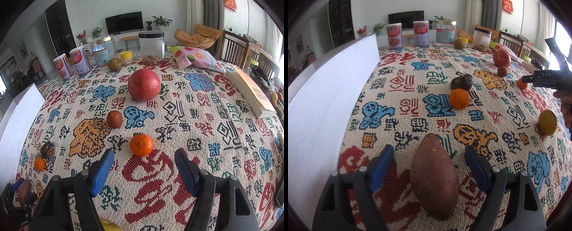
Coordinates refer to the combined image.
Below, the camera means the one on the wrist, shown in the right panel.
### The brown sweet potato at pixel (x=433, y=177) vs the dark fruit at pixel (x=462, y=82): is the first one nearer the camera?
Yes

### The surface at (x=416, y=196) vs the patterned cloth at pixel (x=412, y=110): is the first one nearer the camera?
Yes

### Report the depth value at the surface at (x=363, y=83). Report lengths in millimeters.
203 mm

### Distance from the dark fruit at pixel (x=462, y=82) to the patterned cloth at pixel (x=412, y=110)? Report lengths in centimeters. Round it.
9 cm

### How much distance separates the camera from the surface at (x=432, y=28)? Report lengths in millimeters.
2059 mm

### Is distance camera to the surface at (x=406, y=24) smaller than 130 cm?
No

